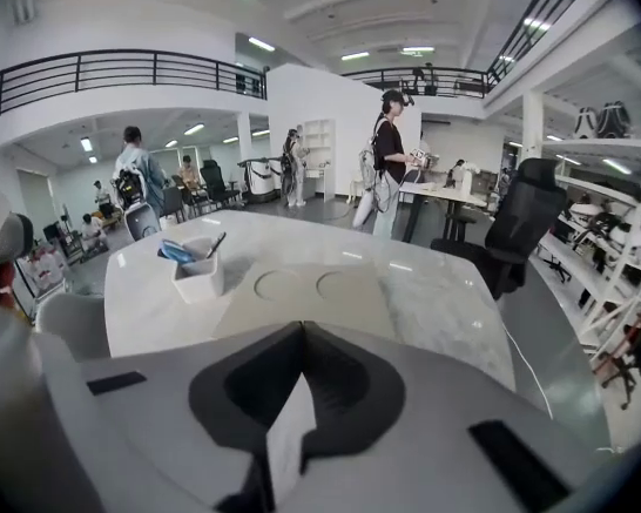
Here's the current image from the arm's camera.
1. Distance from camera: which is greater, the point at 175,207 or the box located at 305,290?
The point at 175,207
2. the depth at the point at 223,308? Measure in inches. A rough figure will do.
Roughly 12 inches
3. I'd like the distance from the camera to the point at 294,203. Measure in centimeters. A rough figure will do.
Roughly 375 centimeters
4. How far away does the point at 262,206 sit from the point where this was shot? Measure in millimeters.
Roughly 3867 millimeters
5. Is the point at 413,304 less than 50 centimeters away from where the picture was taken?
Yes
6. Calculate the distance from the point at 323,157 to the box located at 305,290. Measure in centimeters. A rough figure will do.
Roughly 429 centimeters
